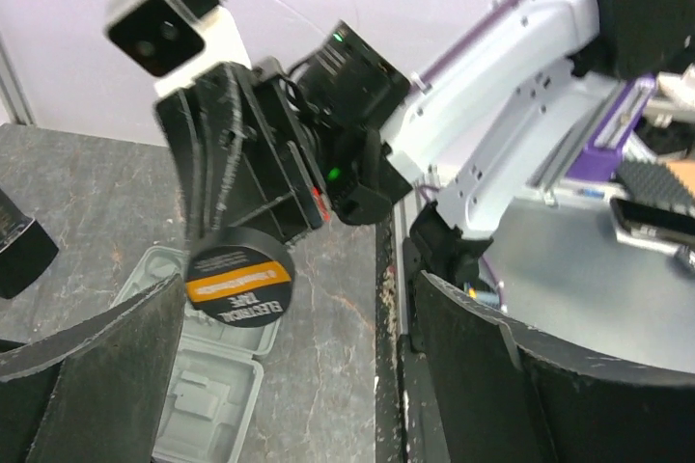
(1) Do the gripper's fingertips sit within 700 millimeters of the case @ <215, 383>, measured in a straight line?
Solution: Yes
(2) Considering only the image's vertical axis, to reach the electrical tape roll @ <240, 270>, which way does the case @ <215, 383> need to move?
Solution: Up
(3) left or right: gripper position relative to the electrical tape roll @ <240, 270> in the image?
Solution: Right
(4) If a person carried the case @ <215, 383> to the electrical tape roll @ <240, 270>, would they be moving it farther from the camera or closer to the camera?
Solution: Closer
